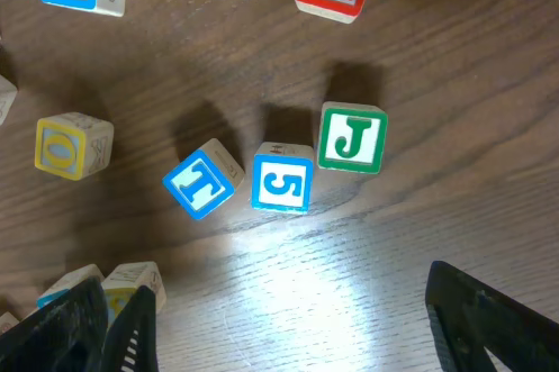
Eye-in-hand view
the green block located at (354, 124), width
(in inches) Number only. 1.2
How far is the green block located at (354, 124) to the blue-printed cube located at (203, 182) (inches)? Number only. 3.2
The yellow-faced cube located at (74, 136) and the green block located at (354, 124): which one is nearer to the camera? green block
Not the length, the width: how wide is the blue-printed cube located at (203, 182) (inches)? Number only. 1.5
